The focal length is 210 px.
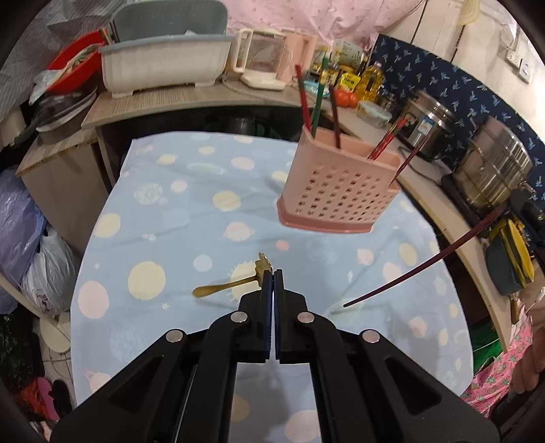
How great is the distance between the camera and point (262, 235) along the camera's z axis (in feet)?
1.033

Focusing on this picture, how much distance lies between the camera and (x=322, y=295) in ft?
0.891

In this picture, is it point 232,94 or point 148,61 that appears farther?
point 232,94

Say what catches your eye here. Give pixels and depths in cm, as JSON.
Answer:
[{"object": "pink perforated utensil holder", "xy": [332, 191], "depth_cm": 28.7}, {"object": "gold fork", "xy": [225, 288], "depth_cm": 24.8}, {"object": "blue dotted tablecloth", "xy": [177, 211], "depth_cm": 30.3}, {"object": "dish rack", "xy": [164, 65], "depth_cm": 40.3}]

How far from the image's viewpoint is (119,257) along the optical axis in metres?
0.227

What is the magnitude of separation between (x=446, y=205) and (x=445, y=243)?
15.6 centimetres

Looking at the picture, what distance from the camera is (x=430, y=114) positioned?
584 mm

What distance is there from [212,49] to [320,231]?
22.49 inches

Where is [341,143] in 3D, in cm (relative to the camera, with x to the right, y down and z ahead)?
(10.5, -11.9, 29.5)

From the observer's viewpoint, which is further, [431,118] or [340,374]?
[431,118]

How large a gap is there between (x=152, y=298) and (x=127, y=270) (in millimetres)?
54

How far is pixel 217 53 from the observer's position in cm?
45.2

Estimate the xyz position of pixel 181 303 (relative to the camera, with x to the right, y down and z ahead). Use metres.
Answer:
(-0.109, 0.098, 0.219)

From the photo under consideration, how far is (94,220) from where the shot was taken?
57.9 cm

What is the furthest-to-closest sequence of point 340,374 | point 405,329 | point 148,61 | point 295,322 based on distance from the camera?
1. point 148,61
2. point 405,329
3. point 295,322
4. point 340,374

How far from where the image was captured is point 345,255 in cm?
32.7

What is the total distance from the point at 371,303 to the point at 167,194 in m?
0.370

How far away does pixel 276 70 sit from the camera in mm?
630
